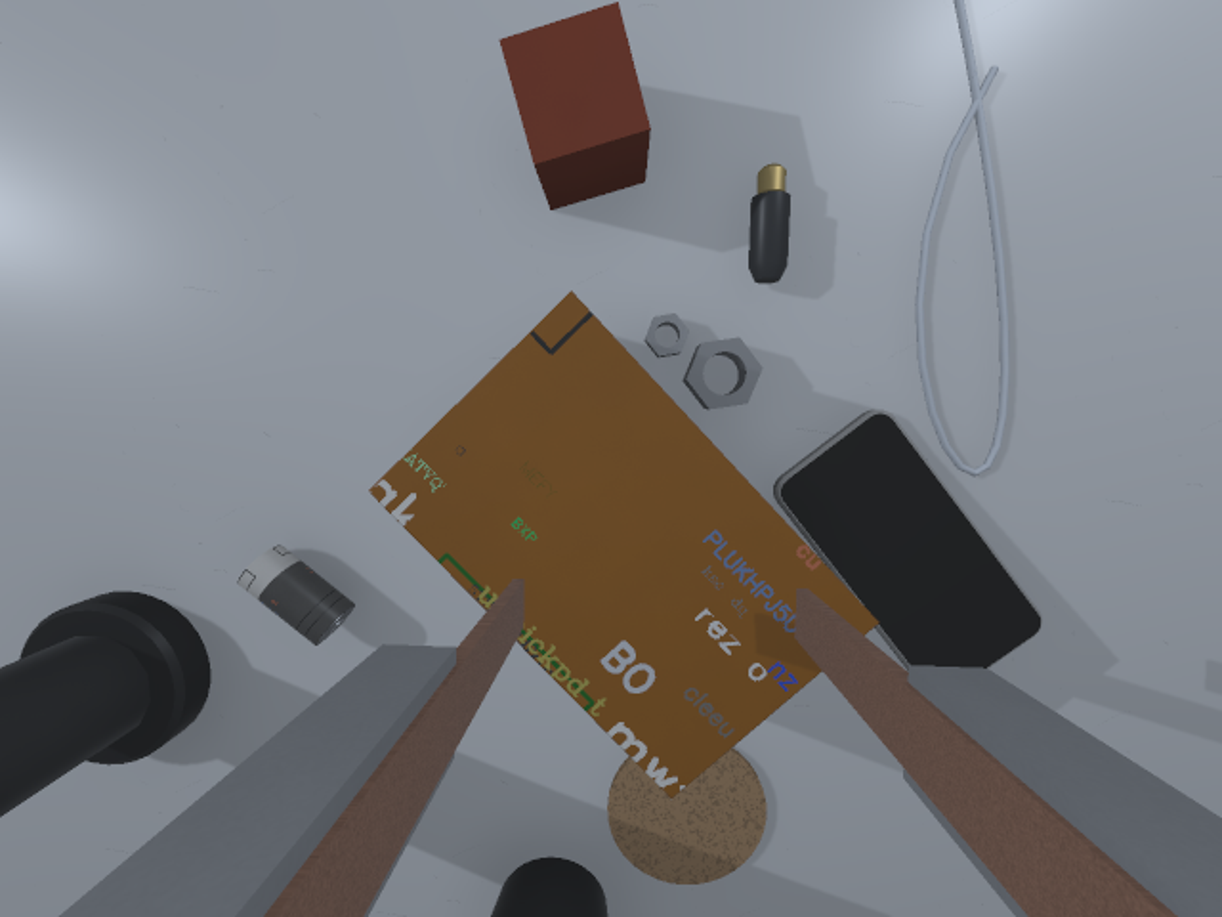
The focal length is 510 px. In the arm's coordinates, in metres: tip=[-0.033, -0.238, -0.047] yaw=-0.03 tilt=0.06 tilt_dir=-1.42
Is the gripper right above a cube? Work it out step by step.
Cube: at (581, 106)
Spot straight below the gripper: (650, 563)
Gap right in the picture ≈ -0.032 m
Gap up in the picture ≈ 0.175 m
Picture right, in the arm's axes = (cos(yaw), sin(yaw)) = (cos(-0.03), sin(-0.03)) = (1.000, -0.030)
Picture up, in the arm's axes = (-sin(yaw), cos(yaw)) = (0.030, 1.000)
Move = gap right × picture right + gap up × picture up = -0.032 × (1.000, -0.030) + 0.175 × (0.030, 1.000) = (-0.027, 0.176) m
Goal = tip + move = (-0.033, -0.238) + (-0.027, 0.176) = (-0.060, -0.062) m
Distance to move = √((-0.027)² + 0.176²) = 0.178 m
Lined up (within 0.02 m)? 0.178 ≥ 0.02, so no
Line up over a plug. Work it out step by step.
Plug: at (770, 226)
Spot straight below the gripper: (650, 563)
Gap right in the picture ≈ 0.055 m
Gap up in the picture ≈ 0.141 m
Picture right, in the arm's axes = (cos(yaw), sin(yaw)) = (cos(-0.03), sin(-0.03)) = (1.000, -0.030)
Picture up, in the arm's axes = (-sin(yaw), cos(yaw)) = (0.030, 1.000)
Move = gap right × picture right + gap up × picture up = 0.055 × (1.000, -0.030) + 0.141 × (0.030, 1.000) = (0.059, 0.139) m
Goal = tip + move = (-0.033, -0.238) + (0.059, 0.139) = (0.026, -0.099) m
Distance to move = √(0.059² + 0.139²) = 0.151 m
Already lined up (within 0.02 m)? 0.151 ≥ 0.02, so no
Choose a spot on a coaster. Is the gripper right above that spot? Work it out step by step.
Coaster: at (690, 822)
Spot straight below the gripper: (650, 563)
Gap right in the picture ≈ 0.032 m
Gap up in the picture ≈ -0.173 m
Picture right, in the arm's axes = (cos(yaw), sin(yaw)) = (cos(-0.03), sin(-0.03)) = (1.000, -0.030)
Picture up, in the arm's axes = (-sin(yaw), cos(yaw)) = (0.030, 1.000)
Move = gap right × picture right + gap up × picture up = 0.032 × (1.000, -0.030) + (-0.173) × (0.030, 1.000) = (0.027, -0.174) m
Goal = tip + move = (-0.033, -0.238) + (0.027, -0.174) = (-0.006, -0.412) m
Distance to move = √(0.027² + (-0.174)²) = 0.176 m
Lined up (within 0.02 m)? 0.176 ≥ 0.02, so no
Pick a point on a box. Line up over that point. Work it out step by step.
Box: at (617, 545)
Spot straight below the gripper: (650, 563)
Gap right in the picture ≈ -0.012 m
Gap up in the picture ≈ 0.006 m
Picture right, in the arm's axes = (cos(yaw), sin(yaw)) = (cos(-0.03), sin(-0.03)) = (1.000, -0.030)
Picture up, in the arm's axes = (-sin(yaw), cos(yaw)) = (0.030, 1.000)
Move = gap right × picture right + gap up × picture up = -0.012 × (1.000, -0.030) + 0.006 × (0.030, 1.000) = (-0.012, 0.006) m
Goal = tip + move = (-0.033, -0.238) + (-0.012, 0.006) = (-0.045, -0.232) m
Distance to move = √((-0.012)² + 0.006²) = 0.013 m
Already lined up (within 0.02 m)? 0.013 < 0.02, so yes
